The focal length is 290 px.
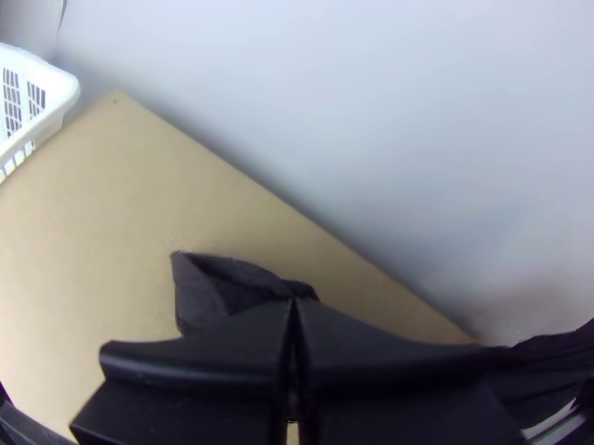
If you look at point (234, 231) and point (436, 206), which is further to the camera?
point (436, 206)

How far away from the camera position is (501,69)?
298mm

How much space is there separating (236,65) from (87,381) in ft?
1.601

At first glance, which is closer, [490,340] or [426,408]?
[426,408]

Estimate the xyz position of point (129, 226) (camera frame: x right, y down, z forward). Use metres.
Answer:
(-0.194, 0.004, 0.290)

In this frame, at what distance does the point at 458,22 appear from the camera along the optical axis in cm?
27.8

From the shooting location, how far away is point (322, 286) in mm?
418

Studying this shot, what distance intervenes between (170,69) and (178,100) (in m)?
0.066

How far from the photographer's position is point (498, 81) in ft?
1.023

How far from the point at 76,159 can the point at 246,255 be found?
0.265 meters

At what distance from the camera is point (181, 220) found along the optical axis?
0.335m

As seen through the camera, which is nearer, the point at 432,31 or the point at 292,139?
the point at 432,31

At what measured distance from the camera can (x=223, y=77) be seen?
1.433ft

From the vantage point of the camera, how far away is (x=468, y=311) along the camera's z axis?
0.725 metres

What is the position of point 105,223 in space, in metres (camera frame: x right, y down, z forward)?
(-0.219, 0.000, 0.272)

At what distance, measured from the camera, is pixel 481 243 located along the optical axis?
1.744 ft

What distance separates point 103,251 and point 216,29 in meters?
0.380
